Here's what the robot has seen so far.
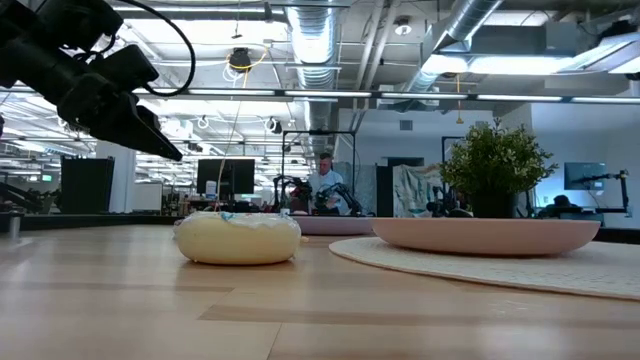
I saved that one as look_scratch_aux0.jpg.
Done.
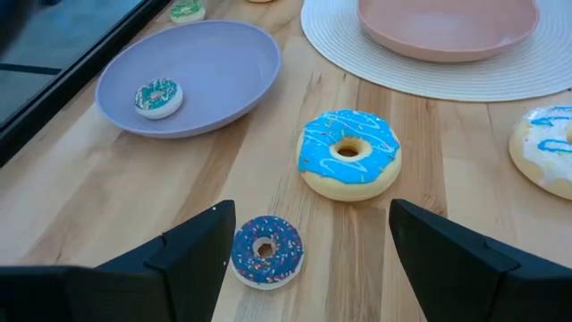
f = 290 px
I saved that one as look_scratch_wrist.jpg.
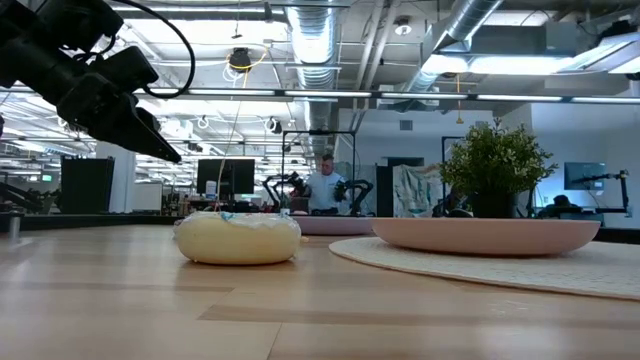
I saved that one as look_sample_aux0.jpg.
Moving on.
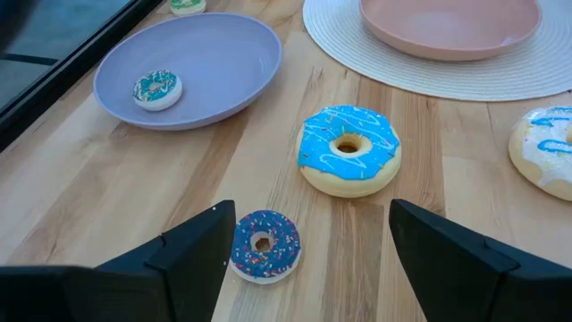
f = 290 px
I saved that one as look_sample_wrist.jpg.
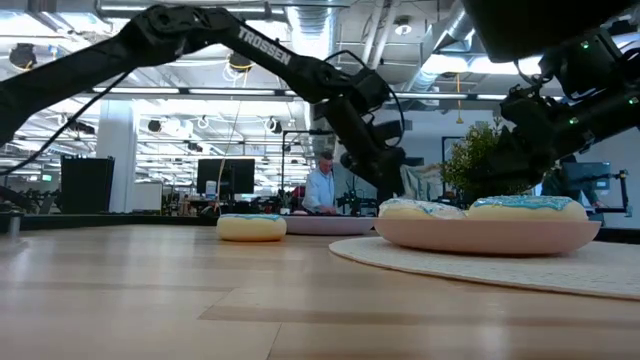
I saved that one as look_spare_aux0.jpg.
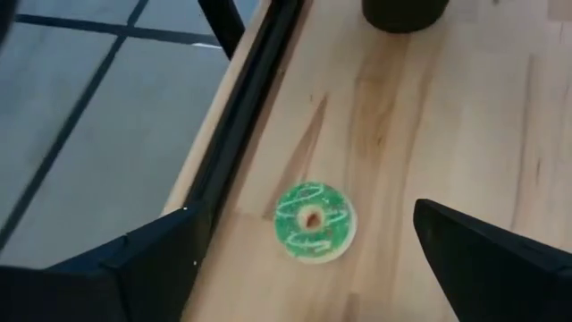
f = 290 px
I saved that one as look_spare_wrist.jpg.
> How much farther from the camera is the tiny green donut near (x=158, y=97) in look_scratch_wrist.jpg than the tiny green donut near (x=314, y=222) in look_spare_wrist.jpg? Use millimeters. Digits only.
124
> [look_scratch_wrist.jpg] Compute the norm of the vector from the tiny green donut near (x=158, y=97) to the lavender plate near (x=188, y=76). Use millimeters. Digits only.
52
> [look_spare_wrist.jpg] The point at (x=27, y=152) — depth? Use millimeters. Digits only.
1257
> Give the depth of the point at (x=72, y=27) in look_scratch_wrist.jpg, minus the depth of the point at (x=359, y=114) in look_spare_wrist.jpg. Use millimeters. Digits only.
1834
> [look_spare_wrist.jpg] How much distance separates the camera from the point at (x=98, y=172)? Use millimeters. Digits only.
1143
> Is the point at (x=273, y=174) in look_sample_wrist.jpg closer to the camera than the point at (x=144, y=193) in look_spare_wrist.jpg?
yes
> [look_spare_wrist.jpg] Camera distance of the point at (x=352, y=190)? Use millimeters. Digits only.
174
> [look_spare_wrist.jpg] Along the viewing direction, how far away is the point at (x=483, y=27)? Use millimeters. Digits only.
192
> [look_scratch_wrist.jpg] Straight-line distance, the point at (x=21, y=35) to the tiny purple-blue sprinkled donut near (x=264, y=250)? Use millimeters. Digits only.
2774
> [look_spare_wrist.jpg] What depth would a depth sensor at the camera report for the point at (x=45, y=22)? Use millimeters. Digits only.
1558
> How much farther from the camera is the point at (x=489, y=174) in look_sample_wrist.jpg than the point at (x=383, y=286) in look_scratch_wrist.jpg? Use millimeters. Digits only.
40
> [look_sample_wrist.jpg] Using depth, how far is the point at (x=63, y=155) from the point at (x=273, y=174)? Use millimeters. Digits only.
197
